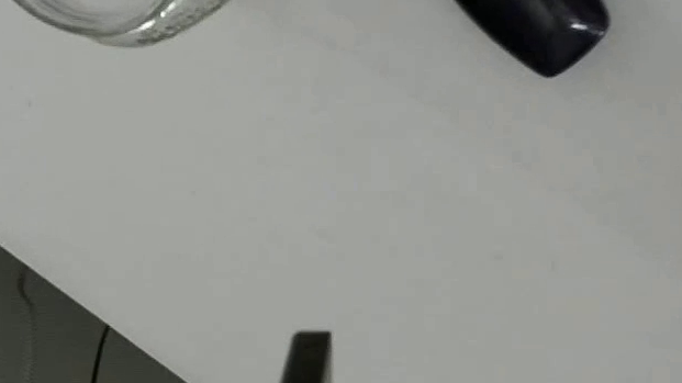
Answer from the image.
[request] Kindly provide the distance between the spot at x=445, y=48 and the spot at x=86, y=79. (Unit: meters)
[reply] about 0.190 meters
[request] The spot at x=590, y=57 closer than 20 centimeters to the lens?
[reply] no
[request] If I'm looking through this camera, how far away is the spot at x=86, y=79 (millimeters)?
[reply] about 446 millimeters
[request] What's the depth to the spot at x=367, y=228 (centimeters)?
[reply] about 47.5 centimeters
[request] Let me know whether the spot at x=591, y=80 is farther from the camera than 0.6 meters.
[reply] no
